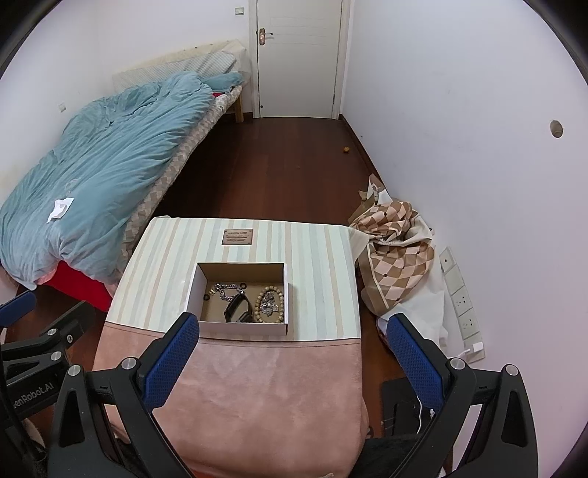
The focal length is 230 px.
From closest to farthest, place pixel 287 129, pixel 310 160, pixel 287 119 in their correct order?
pixel 310 160 < pixel 287 129 < pixel 287 119

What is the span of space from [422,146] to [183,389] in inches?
46.98

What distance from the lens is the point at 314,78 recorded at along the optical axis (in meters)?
1.803

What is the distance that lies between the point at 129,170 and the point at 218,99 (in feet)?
3.573

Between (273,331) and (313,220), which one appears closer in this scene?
(273,331)

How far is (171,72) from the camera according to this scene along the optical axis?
1.436m

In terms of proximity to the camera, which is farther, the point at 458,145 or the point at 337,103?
the point at 337,103

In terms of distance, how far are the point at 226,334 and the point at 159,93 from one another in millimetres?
1949

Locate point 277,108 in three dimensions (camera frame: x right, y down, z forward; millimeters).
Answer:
(-162, -1523, 2104)

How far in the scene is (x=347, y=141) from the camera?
1.851m

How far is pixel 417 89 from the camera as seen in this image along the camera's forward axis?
0.748m

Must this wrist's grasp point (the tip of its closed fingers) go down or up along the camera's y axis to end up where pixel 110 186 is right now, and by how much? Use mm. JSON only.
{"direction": "up", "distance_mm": 222}

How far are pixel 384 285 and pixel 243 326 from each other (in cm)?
58.3

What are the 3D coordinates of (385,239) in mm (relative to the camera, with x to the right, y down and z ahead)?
(373, -43, 854)

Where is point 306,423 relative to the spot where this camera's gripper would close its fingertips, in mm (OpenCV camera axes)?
(23, 259, 175)

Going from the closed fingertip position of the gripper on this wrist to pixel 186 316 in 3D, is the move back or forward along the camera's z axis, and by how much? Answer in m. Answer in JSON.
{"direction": "back", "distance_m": 0.031}

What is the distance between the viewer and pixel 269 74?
1760 millimetres

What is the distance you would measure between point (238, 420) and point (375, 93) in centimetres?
179.4

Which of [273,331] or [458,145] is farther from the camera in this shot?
[458,145]

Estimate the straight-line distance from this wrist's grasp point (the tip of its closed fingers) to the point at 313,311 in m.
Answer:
0.323

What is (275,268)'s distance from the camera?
435 millimetres

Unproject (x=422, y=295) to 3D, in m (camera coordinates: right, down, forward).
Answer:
(0.497, 0.174, 0.755)

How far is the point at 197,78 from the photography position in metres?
1.194

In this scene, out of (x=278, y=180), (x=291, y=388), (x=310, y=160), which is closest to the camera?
(x=291, y=388)

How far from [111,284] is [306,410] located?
60.3 cm

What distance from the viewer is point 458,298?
643 millimetres

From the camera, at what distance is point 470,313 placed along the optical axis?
569mm
